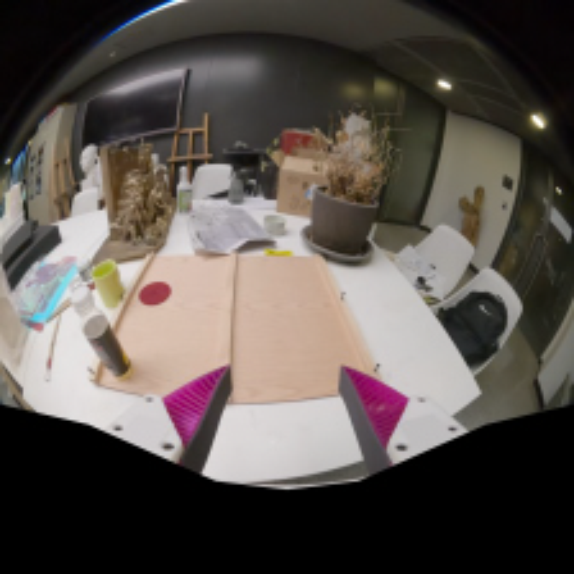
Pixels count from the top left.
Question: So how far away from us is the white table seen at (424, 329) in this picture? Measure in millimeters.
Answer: 517 millimeters

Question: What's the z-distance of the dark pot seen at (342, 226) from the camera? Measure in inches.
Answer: 26.3 inches

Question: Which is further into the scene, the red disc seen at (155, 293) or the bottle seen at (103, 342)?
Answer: the red disc

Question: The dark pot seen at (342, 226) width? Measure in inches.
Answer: 7.6 inches

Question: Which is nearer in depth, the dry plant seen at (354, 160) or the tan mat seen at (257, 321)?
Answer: the tan mat

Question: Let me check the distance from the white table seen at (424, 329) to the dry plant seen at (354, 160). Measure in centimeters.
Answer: 57.6 centimeters

